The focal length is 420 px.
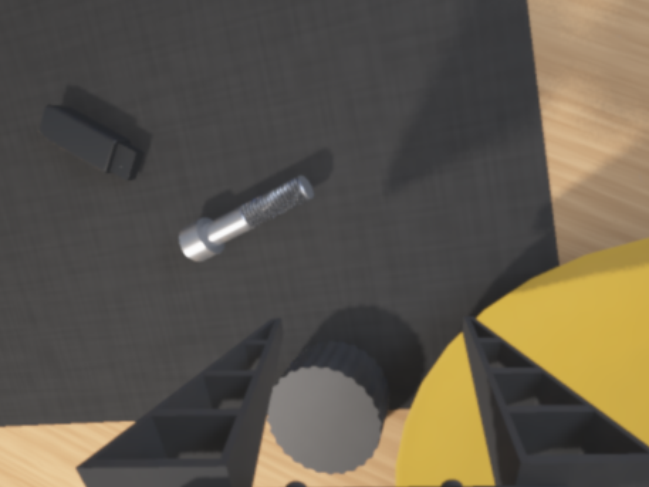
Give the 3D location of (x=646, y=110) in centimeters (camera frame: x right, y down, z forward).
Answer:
(12.7, -5.2, 14.8)

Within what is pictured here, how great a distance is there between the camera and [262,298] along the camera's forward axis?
0.222 meters

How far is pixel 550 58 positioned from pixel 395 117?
66mm

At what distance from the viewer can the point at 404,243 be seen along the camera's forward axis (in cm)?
19.2

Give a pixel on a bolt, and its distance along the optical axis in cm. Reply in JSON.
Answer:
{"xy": [242, 219], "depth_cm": 19.7}

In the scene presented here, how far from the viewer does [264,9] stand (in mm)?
185

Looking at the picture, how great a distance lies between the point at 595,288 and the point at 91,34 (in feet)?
0.843

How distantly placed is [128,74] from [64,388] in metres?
0.189

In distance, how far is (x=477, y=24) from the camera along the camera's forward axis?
6.28 inches

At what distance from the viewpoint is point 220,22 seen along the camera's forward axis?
0.634ft

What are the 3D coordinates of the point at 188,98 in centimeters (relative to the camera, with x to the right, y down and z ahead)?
(-6.4, -7.0, 20.8)

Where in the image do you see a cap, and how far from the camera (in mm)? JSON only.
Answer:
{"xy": [330, 408], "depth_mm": 196}

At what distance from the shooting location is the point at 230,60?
196 mm

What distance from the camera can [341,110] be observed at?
0.609 feet

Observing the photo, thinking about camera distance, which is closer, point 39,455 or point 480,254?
point 480,254

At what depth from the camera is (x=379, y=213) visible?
0.629 feet
